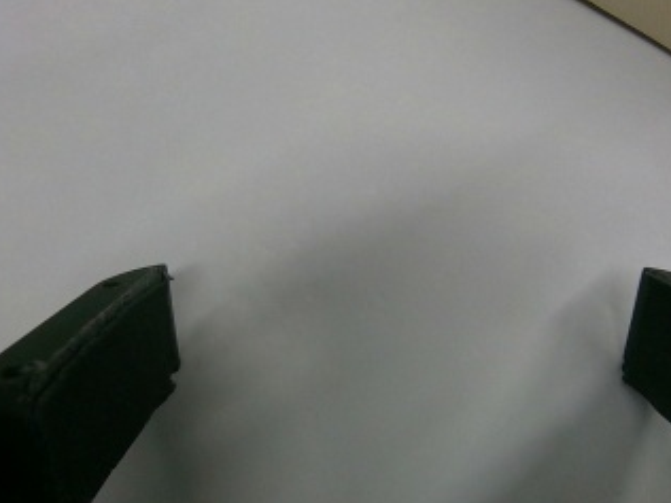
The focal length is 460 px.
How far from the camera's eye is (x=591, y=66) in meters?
0.144

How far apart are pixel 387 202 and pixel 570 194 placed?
5.1cm

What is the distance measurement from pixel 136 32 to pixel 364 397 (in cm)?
14.0

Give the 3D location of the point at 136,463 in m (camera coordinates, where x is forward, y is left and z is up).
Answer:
(0.097, 0.041, -0.044)

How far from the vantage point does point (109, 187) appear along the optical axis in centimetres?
13.3

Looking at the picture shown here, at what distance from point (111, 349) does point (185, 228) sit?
0.199ft

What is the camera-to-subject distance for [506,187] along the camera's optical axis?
0.127 meters

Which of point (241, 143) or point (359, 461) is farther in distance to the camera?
point (241, 143)

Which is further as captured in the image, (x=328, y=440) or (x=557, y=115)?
(x=557, y=115)

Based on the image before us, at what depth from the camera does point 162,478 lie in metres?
0.100

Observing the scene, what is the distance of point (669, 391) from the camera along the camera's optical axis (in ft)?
0.250

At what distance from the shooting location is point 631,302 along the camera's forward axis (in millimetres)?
112

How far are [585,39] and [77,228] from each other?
6.60 inches

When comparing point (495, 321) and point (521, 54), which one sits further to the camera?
point (521, 54)

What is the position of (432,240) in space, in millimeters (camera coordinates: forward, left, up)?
(122, -26, 3)

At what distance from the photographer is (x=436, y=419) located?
0.340 feet

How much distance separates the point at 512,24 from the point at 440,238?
8.6 centimetres

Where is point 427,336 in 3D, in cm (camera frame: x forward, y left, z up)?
(11.1, -2.3, -2.1)

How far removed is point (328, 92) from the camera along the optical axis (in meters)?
0.144

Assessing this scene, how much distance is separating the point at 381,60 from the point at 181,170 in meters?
0.072

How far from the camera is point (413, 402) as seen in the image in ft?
0.346
